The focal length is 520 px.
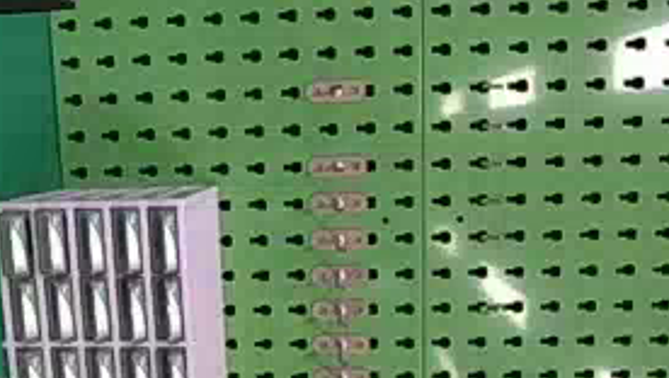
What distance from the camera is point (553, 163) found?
2.374 feet

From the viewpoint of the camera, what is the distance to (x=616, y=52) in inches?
26.83

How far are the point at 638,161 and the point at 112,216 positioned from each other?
67.4 centimetres

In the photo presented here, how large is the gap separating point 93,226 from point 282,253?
0.828 ft

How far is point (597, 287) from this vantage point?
2.356 feet

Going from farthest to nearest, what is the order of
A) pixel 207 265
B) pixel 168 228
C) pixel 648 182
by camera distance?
1. pixel 648 182
2. pixel 207 265
3. pixel 168 228

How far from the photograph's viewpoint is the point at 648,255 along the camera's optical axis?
2.334ft

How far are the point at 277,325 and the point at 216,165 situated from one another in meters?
0.242

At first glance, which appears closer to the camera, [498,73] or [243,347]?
[498,73]

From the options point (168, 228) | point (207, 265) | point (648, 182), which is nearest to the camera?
point (168, 228)

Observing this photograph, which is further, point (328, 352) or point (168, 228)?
point (328, 352)

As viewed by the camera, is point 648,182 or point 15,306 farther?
point 648,182

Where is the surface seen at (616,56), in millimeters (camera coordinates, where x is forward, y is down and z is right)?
(682, -170, 363)

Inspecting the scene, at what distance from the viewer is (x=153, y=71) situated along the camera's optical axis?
0.699 metres

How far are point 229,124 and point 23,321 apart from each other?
13.42 inches

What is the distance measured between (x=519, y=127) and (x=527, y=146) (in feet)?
0.113

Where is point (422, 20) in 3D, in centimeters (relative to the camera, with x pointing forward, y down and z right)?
(68.3, -21.8, 11.4)

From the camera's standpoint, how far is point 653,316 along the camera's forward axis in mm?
721

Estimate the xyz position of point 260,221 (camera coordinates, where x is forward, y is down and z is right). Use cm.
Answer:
(71.8, 4.5, -10.2)

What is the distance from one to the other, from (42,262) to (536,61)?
0.646 metres

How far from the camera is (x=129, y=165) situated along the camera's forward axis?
28.11 inches

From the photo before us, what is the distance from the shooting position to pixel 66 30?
70.0cm

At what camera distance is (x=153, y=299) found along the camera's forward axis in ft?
1.883
